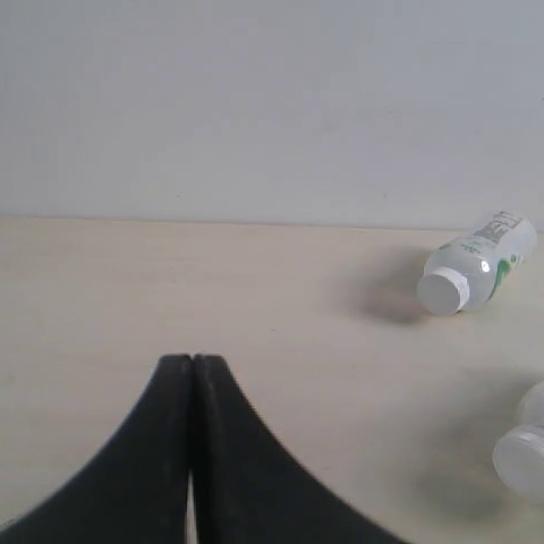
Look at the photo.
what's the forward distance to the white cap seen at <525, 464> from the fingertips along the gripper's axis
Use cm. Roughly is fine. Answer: around 16 centimeters
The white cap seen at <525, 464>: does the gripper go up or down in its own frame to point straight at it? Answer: down
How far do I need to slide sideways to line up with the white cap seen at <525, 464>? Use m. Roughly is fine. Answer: 0.19 meters right
